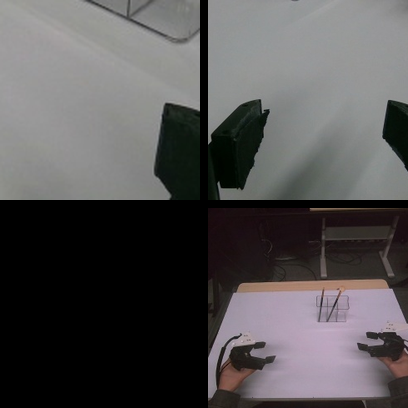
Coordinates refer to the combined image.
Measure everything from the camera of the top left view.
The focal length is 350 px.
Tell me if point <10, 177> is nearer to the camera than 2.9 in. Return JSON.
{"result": false}
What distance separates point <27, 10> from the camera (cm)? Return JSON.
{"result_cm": 26.4}
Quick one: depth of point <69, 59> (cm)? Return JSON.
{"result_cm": 22.9}
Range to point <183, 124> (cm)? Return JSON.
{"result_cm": 9.3}
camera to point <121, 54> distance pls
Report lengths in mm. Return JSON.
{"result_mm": 231}
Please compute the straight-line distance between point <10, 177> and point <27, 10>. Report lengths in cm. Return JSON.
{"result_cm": 14.4}
